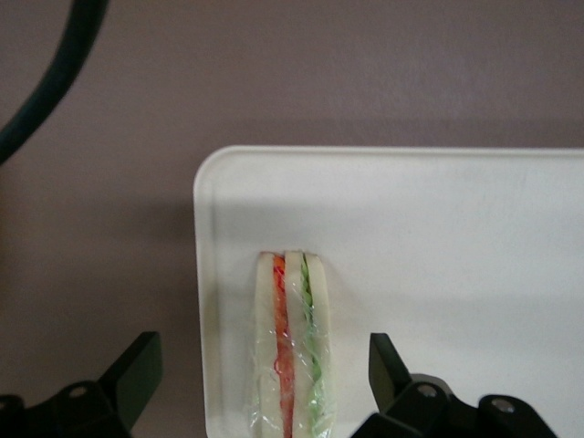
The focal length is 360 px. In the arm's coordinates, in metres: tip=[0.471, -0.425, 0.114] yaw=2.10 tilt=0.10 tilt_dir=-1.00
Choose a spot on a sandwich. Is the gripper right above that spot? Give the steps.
Sandwich: pixel (292, 357)
Where the gripper would land: (290, 274)
Error right in the image ≈ 0.003 m
Error up in the image ≈ -0.050 m
Image right, in the arm's axes = (cos(yaw), sin(yaw)) = (cos(2.10), sin(2.10)) = (-0.505, 0.863)
Image up, in the arm's axes = (-sin(yaw), cos(yaw)) = (-0.863, -0.505)
Move = error right × image right + error up × image up = 0.003 × (-0.505, 0.863) + (-0.050) × (-0.863, -0.505) = (0.042, 0.028) m
Target = tip + move = (0.471, -0.425) + (0.042, 0.028) = (0.513, -0.397) m
Length of the move = √(0.042² + 0.028²) = 0.050 m
Lined up (within 0.02 m)? 0.050 ≥ 0.02, so no
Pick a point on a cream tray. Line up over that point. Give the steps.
Cream tray: pixel (437, 237)
Where the gripper would land: (290, 274)
Error right in the image ≈ 0.106 m
Error up in the image ≈ 0.023 m
Image right, in the arm's axes = (cos(yaw), sin(yaw)) = (cos(2.10), sin(2.10)) = (-0.505, 0.863)
Image up, in the arm's axes = (-sin(yaw), cos(yaw)) = (-0.863, -0.505)
Move = error right × image right + error up × image up = 0.106 × (-0.505, 0.863) + 0.023 × (-0.863, -0.505) = (-0.073, 0.080) m
Target = tip + move = (0.471, -0.425) + (-0.073, 0.080) = (0.398, -0.345) m
Length of the move = √((-0.073)² + 0.080²) = 0.108 m
Already lined up (within 0.02 m)? 0.108 ≥ 0.02, so no
